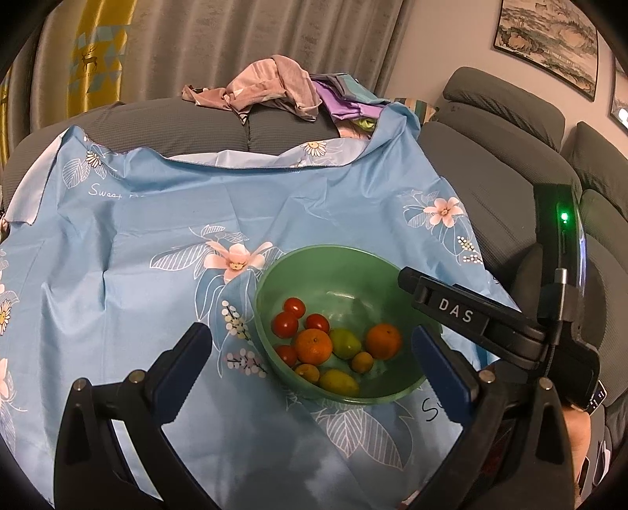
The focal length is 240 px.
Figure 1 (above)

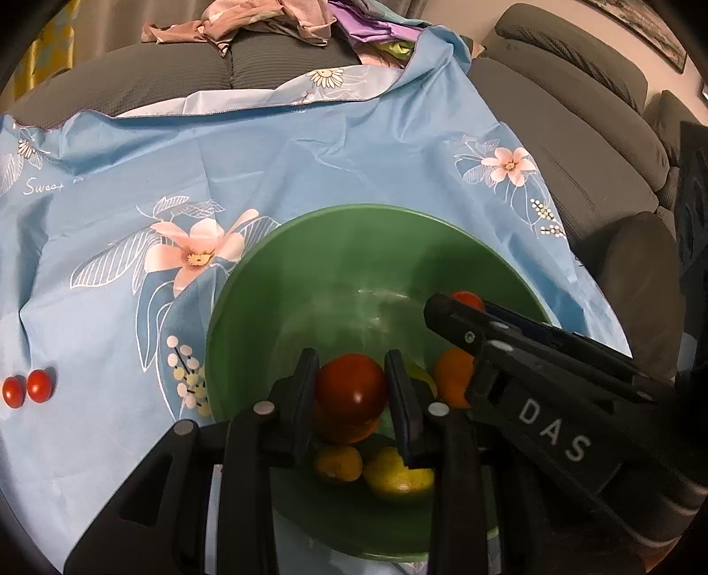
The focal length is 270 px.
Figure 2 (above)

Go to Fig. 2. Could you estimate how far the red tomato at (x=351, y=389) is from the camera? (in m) 0.099 metres
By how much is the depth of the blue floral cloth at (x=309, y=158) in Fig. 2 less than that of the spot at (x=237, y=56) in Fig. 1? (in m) 0.379 metres
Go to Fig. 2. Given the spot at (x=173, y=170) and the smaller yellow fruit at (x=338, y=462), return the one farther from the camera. The spot at (x=173, y=170)
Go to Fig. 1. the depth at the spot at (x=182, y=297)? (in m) 0.279 metres
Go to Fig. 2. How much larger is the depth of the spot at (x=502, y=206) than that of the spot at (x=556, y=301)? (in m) 0.130 metres
